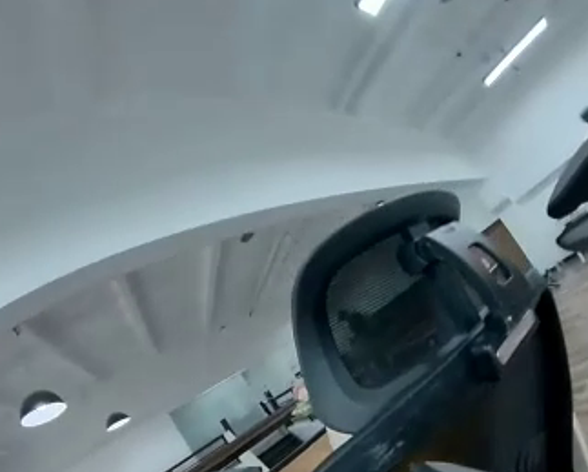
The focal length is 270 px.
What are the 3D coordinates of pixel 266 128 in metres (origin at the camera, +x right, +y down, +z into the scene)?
(-0.256, -0.998, 2.626)

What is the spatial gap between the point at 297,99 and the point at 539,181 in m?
3.84

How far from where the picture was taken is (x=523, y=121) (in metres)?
3.61

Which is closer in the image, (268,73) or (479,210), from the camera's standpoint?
(268,73)

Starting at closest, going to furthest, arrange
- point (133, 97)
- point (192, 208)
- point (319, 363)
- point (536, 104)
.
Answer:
point (319, 363), point (192, 208), point (133, 97), point (536, 104)

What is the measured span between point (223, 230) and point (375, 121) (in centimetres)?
280.9

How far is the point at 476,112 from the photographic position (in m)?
4.15

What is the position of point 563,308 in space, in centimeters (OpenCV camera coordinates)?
(304.7, 59.7, 220.6)

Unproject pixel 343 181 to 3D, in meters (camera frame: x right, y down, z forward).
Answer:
(0.431, -0.500, 2.521)

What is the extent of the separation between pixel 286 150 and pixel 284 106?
0.74 meters

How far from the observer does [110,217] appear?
1.57 metres

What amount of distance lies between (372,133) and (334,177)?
1248 millimetres

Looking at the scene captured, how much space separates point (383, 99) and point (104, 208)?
10.726 ft

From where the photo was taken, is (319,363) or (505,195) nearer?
(319,363)

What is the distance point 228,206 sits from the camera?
6.189 feet

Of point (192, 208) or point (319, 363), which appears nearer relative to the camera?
point (319, 363)

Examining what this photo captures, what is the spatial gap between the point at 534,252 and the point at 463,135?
234.7 cm

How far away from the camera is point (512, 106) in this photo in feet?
12.09

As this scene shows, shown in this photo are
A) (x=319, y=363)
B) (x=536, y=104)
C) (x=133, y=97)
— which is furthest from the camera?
(x=536, y=104)

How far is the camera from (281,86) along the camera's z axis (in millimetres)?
2811

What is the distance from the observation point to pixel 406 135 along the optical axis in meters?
3.73

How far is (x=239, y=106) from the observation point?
8.728 feet

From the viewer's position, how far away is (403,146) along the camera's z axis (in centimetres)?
347.8
